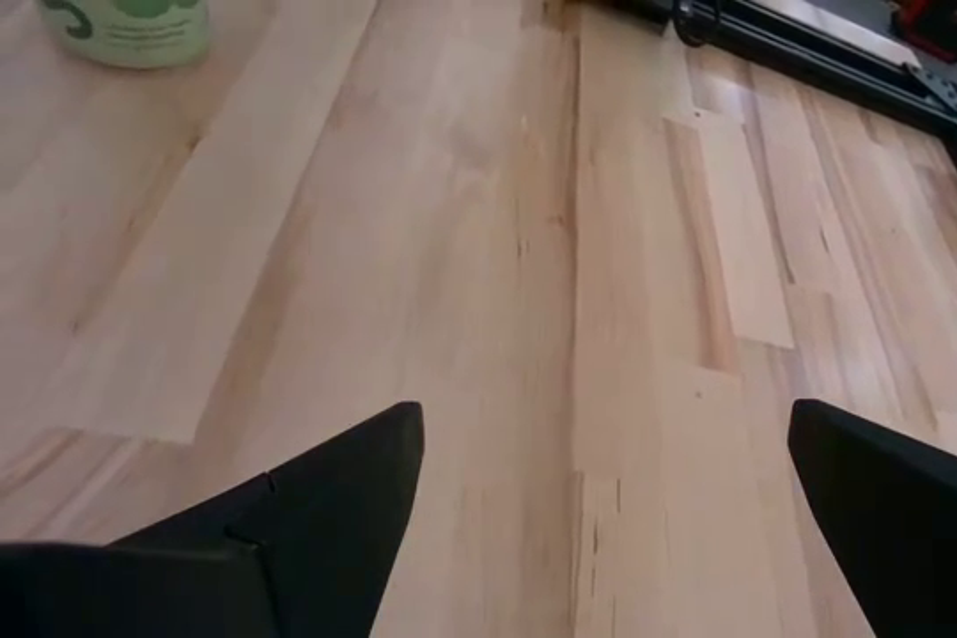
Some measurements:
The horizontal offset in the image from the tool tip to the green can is 198 millimeters to the left.
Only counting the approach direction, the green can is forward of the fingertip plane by 184 millimeters.
